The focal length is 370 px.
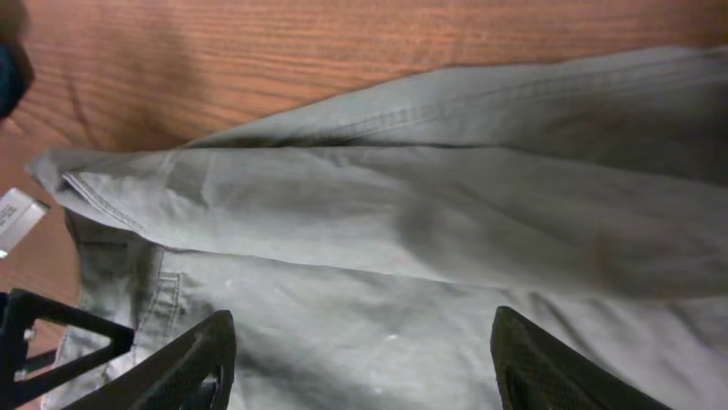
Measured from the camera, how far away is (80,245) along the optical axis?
0.324m

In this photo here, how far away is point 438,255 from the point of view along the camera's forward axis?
0.206 metres

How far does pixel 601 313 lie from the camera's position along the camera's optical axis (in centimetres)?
18.9

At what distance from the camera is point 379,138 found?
0.241 m

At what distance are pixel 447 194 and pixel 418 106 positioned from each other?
0.059 m

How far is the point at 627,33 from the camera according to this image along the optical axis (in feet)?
0.640

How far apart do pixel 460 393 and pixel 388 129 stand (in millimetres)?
164

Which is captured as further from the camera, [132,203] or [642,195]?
[132,203]

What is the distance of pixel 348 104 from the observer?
0.249 meters

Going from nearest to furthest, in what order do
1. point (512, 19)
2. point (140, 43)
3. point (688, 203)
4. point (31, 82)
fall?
point (688, 203), point (512, 19), point (140, 43), point (31, 82)

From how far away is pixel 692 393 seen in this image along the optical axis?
6.84 inches

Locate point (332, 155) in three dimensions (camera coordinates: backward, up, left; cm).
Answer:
(-24.4, 3.2, 1.8)

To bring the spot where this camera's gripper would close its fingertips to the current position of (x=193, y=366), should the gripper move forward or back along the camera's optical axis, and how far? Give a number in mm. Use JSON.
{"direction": "back", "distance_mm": 22}

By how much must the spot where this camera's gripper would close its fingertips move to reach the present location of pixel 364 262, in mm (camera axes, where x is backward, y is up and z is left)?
(-123, 0, -2)

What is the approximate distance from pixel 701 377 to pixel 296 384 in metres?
0.219

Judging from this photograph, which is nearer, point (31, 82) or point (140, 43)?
point (140, 43)

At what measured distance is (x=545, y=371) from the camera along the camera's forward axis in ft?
0.225

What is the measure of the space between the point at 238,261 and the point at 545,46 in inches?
9.54

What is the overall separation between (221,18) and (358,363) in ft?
0.915

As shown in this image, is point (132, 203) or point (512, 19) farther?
point (132, 203)

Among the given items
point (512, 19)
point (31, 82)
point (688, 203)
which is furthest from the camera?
point (31, 82)

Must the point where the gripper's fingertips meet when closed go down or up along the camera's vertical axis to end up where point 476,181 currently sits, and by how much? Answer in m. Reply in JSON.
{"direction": "up", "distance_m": 0.048}

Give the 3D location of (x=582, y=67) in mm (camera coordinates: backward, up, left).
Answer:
(-201, 75, -122)

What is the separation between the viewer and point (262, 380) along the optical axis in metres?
0.251

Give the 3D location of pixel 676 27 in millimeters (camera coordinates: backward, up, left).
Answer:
(-188, 90, -162)

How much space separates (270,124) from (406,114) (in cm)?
10.2

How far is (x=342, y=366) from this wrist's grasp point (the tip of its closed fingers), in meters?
0.156
